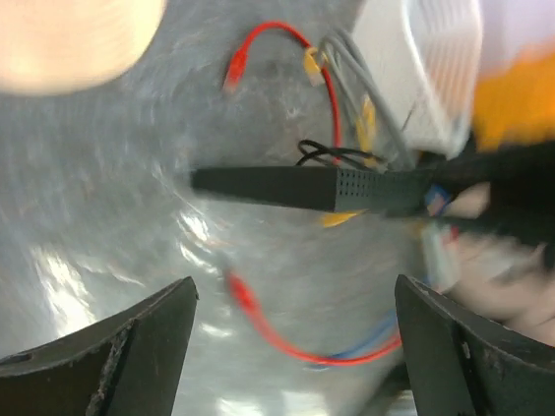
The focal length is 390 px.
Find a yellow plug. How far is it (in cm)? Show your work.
Position in the image: (314, 71)
Opposite edges: (308, 48), (316, 86)
Size in the image = √((316 − 308)² + (86 − 48)²) = 39 px
Real size ≈ 4.5 cm
Distance from the camera = focal length × real size ÷ size in the image = 390 × 4.5 ÷ 39 = 45.0 cm
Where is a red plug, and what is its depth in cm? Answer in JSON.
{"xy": [239, 58], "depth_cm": 37.4}
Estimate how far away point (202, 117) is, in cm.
34.0
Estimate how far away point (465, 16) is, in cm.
63.9
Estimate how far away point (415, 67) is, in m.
0.495
